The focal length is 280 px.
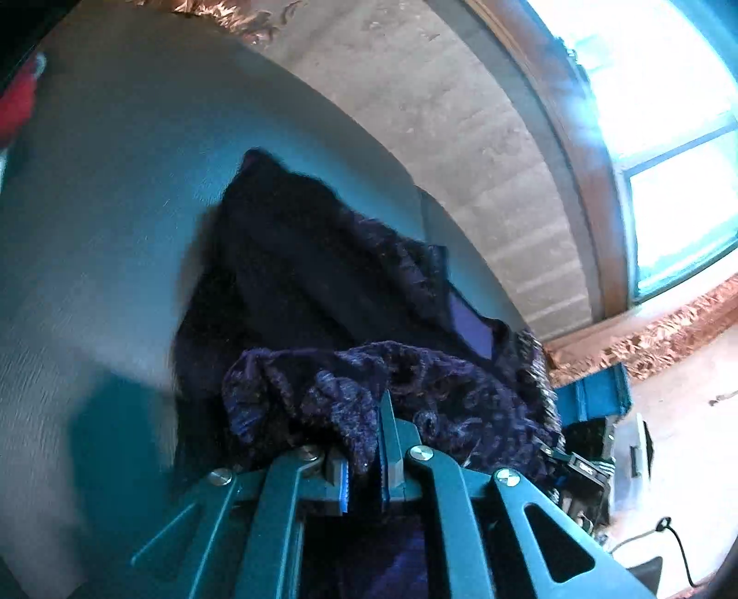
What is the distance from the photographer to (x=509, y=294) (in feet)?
2.75

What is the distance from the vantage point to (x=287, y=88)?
9.11 inches

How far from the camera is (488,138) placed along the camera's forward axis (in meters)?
0.46

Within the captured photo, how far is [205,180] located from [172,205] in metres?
0.03

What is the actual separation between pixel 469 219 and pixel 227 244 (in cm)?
64.4

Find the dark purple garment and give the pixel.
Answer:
(322, 286)

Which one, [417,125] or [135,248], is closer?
[135,248]

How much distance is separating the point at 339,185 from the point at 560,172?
580mm

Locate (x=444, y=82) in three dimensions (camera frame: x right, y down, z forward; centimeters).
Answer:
(15.2, -44.2, 37.5)

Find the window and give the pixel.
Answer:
[668,115]

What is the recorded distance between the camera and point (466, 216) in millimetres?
632

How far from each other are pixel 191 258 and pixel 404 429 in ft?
0.37

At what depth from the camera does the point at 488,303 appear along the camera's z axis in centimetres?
43.3

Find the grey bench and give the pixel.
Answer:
[101,194]

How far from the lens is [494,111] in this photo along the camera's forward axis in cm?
40.4

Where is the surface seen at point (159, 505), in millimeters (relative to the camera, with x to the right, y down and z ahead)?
(-71, 65, 63)

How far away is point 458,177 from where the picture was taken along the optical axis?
549 mm

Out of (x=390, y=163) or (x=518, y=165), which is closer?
(x=390, y=163)

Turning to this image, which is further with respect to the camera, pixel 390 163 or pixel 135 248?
pixel 390 163

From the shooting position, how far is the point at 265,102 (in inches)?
7.60
